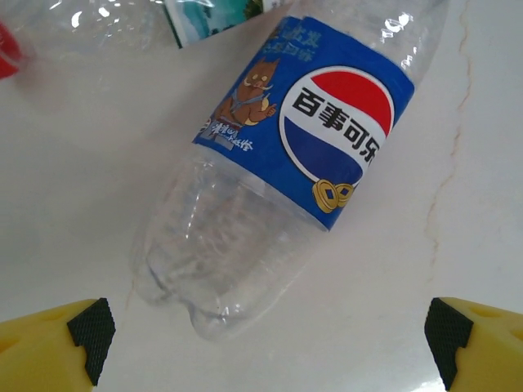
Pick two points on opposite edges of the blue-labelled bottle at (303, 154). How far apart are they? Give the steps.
Physical size ≈ 7.1 cm
Edges: (220, 102), (355, 187)
Apparent size = sqrt((355 - 220)^2 + (187 - 102)^2) = 160 px
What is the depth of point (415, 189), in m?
0.18
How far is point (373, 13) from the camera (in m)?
0.15
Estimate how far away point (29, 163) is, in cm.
17.5
